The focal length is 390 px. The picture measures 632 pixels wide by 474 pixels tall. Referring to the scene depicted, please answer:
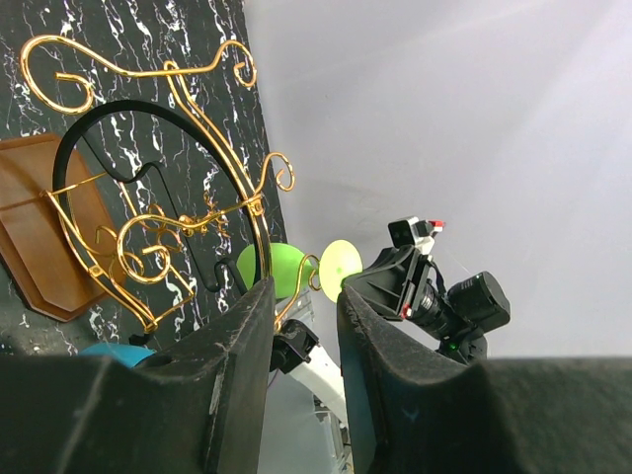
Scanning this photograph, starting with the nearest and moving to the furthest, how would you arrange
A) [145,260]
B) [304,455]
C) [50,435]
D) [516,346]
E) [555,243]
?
[50,435]
[145,260]
[555,243]
[516,346]
[304,455]

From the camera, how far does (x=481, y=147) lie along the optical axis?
749 mm

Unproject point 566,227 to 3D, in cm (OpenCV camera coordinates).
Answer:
(47.7, -2.2, 71.1)

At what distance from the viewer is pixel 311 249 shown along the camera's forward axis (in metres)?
0.969

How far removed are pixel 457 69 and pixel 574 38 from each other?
0.620ft

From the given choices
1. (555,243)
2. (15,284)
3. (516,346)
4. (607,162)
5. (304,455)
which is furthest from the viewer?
(304,455)

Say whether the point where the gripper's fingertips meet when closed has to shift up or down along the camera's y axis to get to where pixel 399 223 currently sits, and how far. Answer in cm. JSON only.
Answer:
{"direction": "up", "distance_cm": 4.2}

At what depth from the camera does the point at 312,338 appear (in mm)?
703

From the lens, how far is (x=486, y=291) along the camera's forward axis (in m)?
0.499

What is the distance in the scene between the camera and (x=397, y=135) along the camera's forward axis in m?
0.821

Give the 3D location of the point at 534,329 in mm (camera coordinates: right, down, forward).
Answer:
(455, 181, 774)

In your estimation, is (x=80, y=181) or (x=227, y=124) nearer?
(x=80, y=181)

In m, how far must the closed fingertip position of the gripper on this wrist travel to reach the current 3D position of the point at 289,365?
0.563

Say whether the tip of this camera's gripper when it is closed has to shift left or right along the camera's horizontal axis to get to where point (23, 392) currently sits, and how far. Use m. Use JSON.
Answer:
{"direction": "left", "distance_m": 0.022}

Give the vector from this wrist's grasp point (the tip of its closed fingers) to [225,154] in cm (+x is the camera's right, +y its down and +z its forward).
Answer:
(-7.0, -9.2, 18.2)

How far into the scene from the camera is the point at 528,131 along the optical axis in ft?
2.322

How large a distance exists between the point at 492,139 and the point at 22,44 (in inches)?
29.57

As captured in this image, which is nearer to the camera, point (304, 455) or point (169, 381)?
point (169, 381)

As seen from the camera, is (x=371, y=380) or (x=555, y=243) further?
(x=555, y=243)

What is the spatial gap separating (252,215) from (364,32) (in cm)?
65.2

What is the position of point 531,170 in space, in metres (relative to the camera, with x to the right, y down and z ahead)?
(0.416, -0.130, 0.718)

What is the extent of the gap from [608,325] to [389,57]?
2.203ft

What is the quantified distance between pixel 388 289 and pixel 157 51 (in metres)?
0.544

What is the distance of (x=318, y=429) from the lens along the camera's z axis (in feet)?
3.243

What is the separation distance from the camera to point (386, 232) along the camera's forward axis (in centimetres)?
87.3

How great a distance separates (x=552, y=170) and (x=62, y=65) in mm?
801

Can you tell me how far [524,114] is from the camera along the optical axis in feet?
2.314
